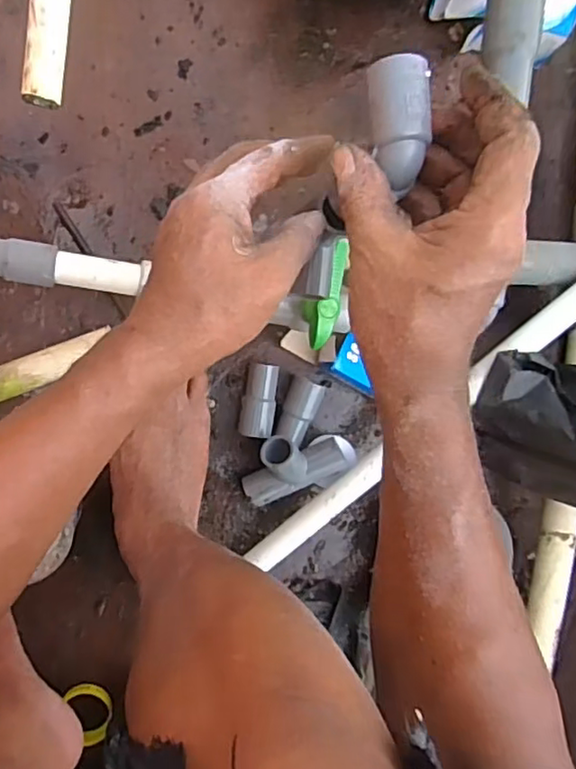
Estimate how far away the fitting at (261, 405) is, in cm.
61.8
